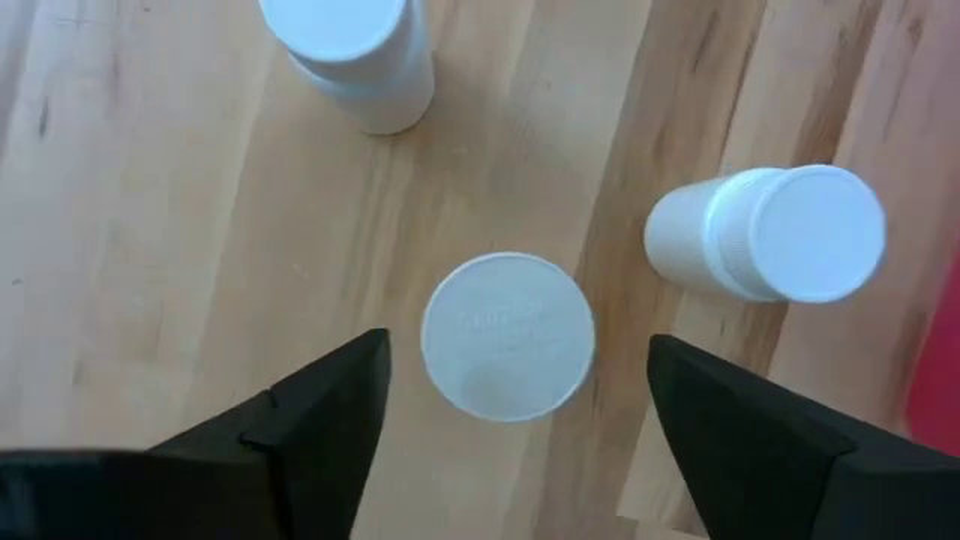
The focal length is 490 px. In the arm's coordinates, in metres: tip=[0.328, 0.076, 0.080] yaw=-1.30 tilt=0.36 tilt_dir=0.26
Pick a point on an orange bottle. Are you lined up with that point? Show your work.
Orange bottle: pixel (507, 336)
Spot straight below the gripper: (523, 349)
Error right in the image ≈ -0.004 m
Error up in the image ≈ 0.003 m
Image right, in the arm's axes = (cos(yaw), sin(yaw)) = (cos(-1.30), sin(-1.30)) = (0.267, -0.964)
Image up, in the arm's axes = (-sin(yaw), cos(yaw)) = (0.964, 0.267)
Move = error right × image right + error up × image up = -0.004 × (0.267, -0.964) + 0.003 × (0.964, 0.267) = (0.002, 0.005) m
Target = tip + move = (0.328, 0.076) + (0.002, 0.005) = (0.330, 0.081) m
Length of the move = √(0.002² + 0.005²) = 0.005 m
Lined up (within 0.02 m)? 0.005 < 0.02, so yes
